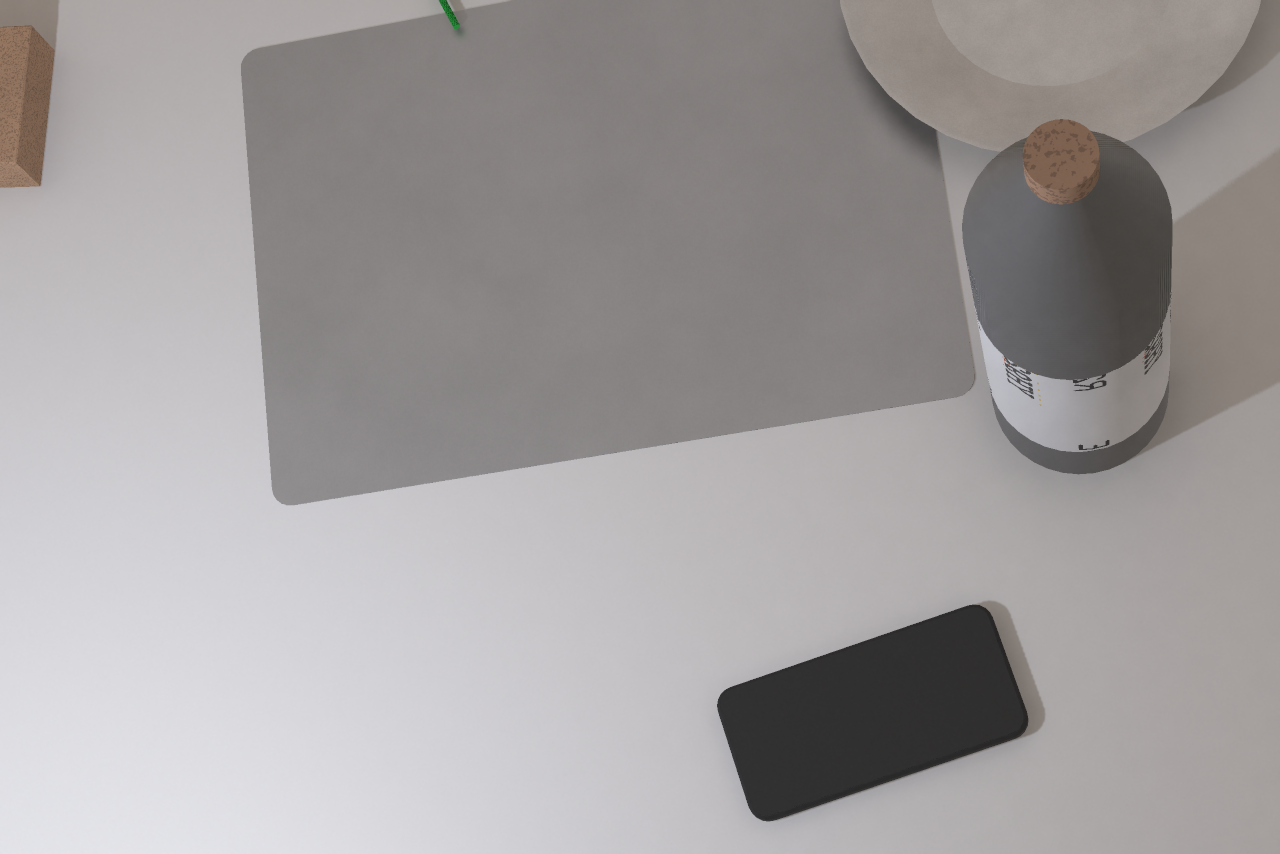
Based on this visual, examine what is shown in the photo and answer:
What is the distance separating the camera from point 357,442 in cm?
142.5

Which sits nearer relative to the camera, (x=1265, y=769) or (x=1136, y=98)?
(x=1265, y=769)

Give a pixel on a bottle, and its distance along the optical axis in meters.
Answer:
[1072, 295], 1.121 meters

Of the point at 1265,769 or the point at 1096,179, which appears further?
the point at 1265,769

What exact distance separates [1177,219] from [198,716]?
56.2 cm

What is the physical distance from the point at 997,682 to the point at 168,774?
425 millimetres

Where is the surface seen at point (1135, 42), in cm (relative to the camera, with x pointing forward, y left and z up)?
(140.8, -25.7, 20.0)

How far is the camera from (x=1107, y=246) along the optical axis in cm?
110.7

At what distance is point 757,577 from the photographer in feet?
4.482

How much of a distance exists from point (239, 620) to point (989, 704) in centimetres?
39.0

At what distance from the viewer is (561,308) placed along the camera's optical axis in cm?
142.6

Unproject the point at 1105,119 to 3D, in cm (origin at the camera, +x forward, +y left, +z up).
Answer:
(138.5, -23.8, 15.7)

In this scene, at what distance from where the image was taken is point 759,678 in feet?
4.407

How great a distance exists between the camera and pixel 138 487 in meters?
1.440

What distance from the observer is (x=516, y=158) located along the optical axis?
1.456 meters

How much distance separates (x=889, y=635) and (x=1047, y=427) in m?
0.135

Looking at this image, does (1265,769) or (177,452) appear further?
(177,452)

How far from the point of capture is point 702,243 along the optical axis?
1423mm
